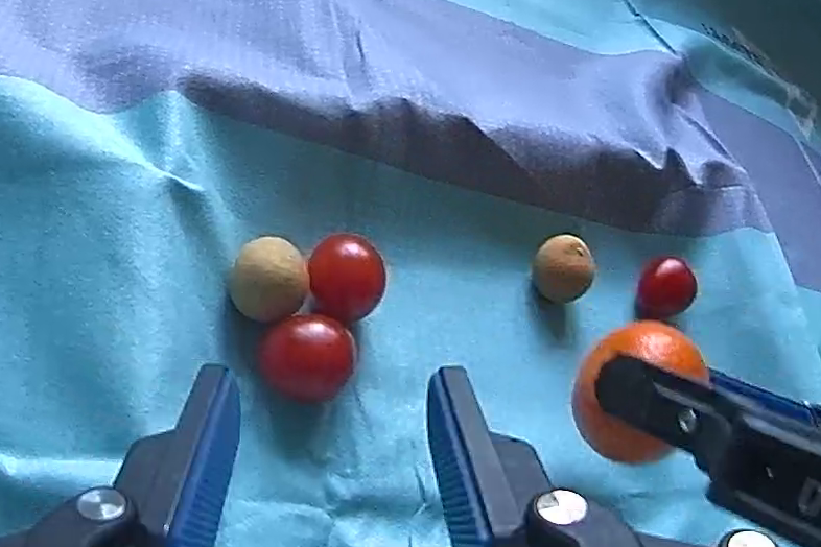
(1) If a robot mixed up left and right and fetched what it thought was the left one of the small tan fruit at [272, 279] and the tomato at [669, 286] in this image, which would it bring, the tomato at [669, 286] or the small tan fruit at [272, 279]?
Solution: The tomato
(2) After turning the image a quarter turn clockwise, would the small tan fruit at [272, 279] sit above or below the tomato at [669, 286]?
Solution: Above
